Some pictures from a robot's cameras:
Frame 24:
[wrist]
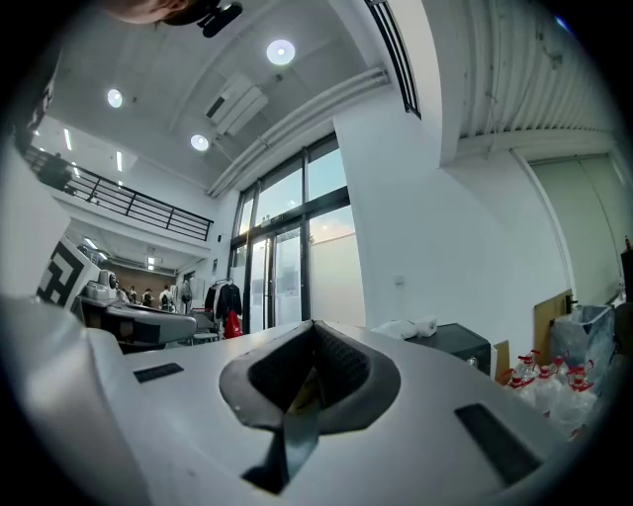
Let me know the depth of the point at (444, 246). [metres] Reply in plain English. Estimated at 1.16 meters.
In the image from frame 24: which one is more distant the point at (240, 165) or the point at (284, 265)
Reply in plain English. It's the point at (240, 165).
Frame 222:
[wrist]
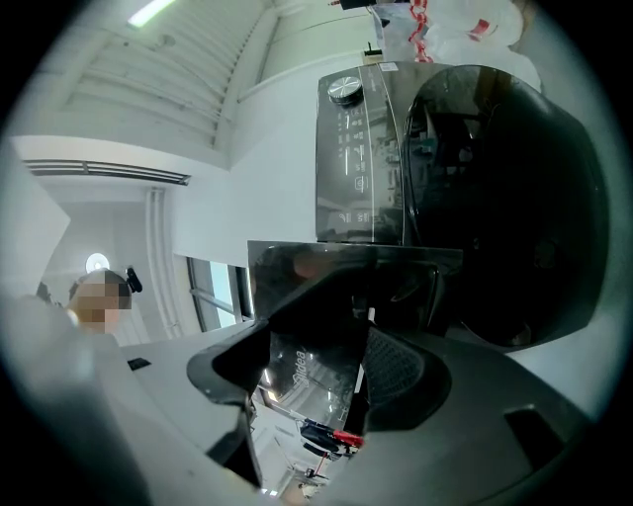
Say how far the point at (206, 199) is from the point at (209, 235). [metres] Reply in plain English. The distance is about 0.53 meters.
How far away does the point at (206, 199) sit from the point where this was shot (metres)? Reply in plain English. 1.78 meters from the camera.
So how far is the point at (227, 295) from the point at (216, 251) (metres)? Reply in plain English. Close to 0.90 meters.
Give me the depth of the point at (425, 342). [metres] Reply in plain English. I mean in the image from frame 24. I'd estimate 0.57 meters.
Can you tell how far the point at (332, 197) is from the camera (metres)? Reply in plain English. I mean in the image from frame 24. Roughly 2.28 meters from the viewpoint.
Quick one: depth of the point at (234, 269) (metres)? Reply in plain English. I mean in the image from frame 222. Looks like 1.99 meters.
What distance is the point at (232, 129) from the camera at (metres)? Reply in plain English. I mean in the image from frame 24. I'd estimate 3.00 meters.
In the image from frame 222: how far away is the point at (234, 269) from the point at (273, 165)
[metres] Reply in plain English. Roughly 1.49 meters.
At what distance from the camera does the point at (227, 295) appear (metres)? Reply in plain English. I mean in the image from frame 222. About 2.27 meters.
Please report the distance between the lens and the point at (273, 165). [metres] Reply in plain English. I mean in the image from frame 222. Approximately 1.31 meters.
